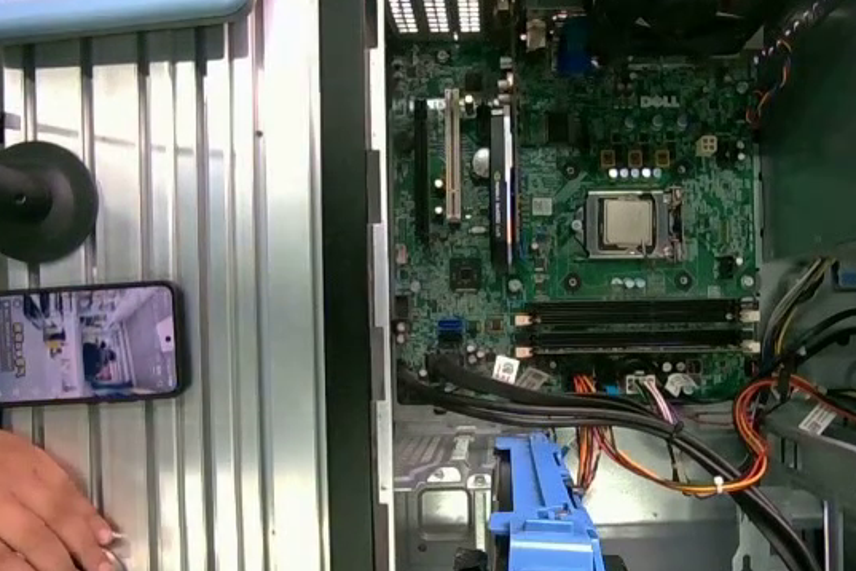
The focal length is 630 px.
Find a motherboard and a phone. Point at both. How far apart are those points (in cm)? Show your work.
Motherboard: at (573, 206), depth ≈ 42.0 cm
Phone: at (86, 345), depth ≈ 42.0 cm
Gap across the image ≈ 34.0 cm
Depth gap = 42.0 − 42.0 = 0.0 cm
Straight-line distance = √(gap across the image² + depth gap²) = √(34.0² + 0.0²) = 34.0 cm
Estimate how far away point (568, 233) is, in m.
0.420
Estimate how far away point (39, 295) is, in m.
0.420
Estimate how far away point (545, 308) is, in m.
0.413
